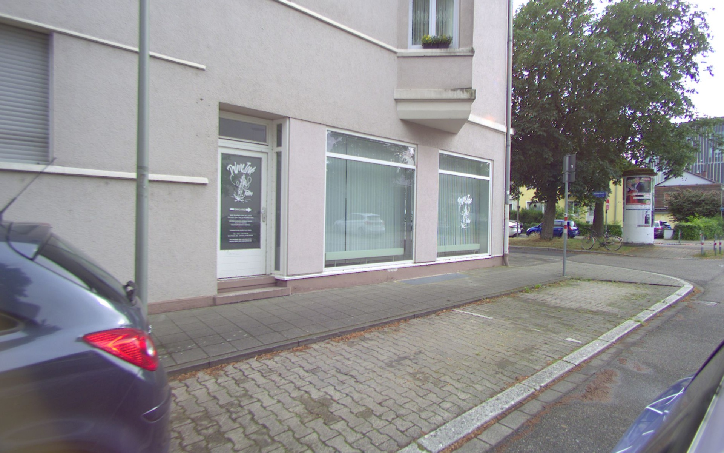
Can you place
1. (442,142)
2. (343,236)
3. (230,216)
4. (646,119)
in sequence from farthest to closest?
1. (646,119)
2. (442,142)
3. (343,236)
4. (230,216)

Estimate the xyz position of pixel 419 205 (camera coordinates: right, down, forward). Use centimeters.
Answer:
(144, -38, 864)

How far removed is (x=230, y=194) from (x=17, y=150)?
264 centimetres

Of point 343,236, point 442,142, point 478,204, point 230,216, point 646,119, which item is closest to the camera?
point 230,216

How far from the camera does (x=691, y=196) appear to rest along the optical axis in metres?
37.8

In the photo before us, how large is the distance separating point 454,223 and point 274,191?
17.8ft

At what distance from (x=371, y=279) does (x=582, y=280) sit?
5.29 meters

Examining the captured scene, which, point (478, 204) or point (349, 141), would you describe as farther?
point (478, 204)

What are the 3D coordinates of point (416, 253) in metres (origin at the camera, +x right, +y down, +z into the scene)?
(1.38, 0.69, 8.63)

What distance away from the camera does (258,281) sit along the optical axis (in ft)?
20.8

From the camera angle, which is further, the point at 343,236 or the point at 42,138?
the point at 343,236

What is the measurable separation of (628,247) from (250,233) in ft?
64.5

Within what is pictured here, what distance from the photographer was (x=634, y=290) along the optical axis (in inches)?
309

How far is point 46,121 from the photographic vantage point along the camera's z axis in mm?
4491

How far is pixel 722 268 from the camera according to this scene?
11780 millimetres

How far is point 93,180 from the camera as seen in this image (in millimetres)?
4676

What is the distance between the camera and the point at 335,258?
24.0 ft

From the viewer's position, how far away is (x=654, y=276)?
961 centimetres

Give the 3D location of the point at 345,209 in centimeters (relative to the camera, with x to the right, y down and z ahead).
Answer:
(-23, -26, 778)

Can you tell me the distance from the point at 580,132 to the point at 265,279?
2074 cm

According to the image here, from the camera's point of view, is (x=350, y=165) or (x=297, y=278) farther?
(x=350, y=165)

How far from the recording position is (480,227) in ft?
36.0

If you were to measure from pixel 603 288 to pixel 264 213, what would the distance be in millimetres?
7233
